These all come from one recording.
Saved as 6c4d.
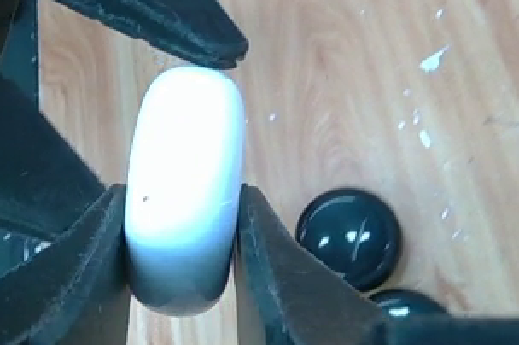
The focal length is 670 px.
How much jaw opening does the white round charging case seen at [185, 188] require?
~19 millimeters.
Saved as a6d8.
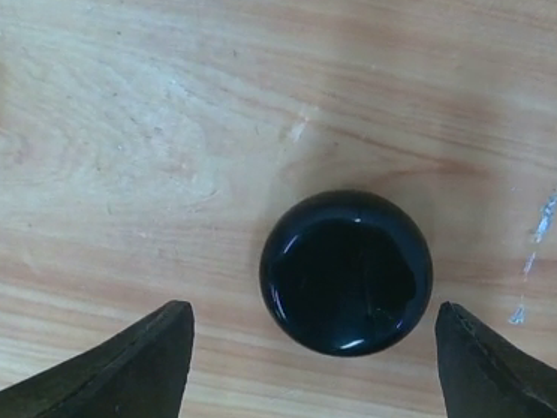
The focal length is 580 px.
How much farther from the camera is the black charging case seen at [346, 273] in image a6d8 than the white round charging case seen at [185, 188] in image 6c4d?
49 millimeters.
